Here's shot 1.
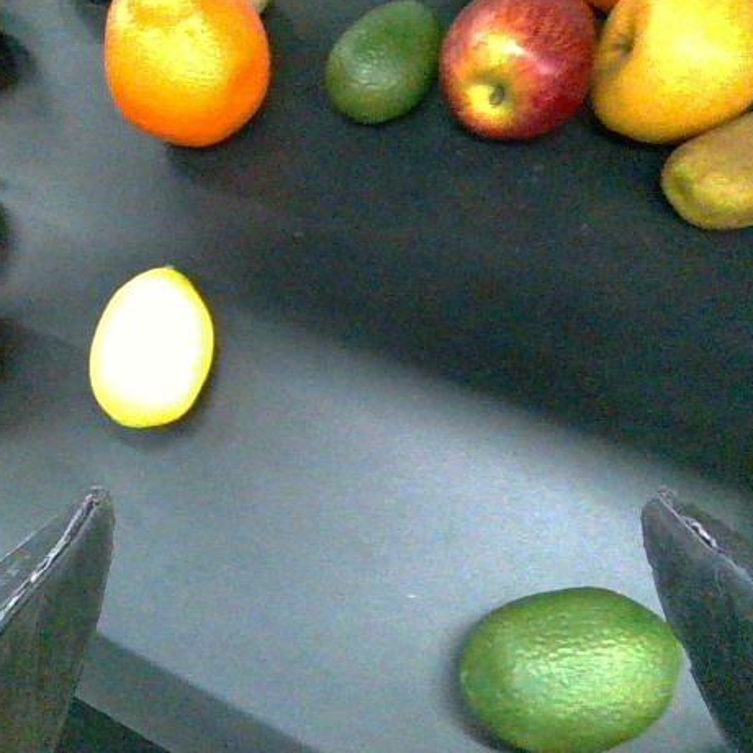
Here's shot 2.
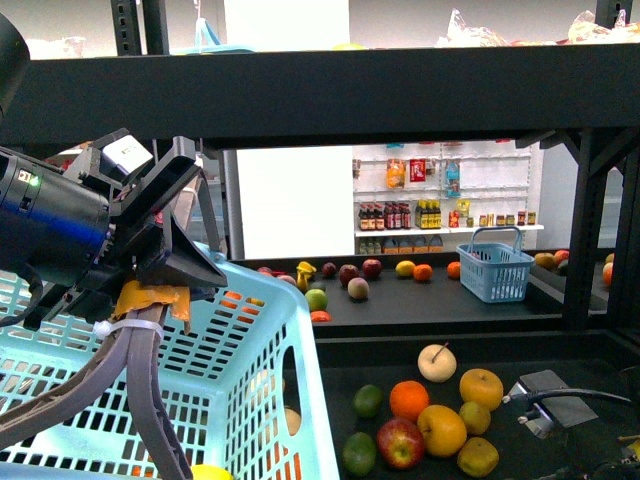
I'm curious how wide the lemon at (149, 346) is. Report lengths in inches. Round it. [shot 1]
2 inches
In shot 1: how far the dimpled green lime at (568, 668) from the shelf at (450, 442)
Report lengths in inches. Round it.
4 inches
